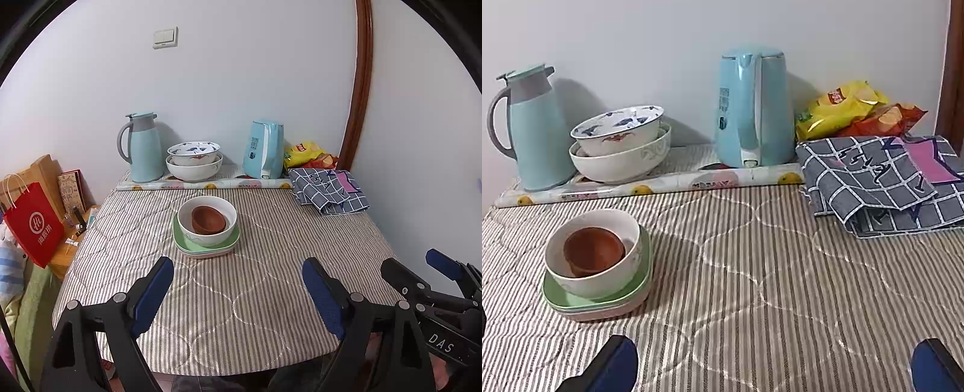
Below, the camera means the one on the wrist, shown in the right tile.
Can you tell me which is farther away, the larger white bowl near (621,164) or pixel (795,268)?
I'd go with the larger white bowl near (621,164).
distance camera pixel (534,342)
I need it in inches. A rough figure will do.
Estimated at 15 in.
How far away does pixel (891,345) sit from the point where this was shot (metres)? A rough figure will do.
0.33 m.
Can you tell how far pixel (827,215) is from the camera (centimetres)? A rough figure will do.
Pixel (827,215) sits about 53 cm away.
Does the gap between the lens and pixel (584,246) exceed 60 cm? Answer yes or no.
no
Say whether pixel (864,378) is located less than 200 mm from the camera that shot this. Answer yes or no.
no
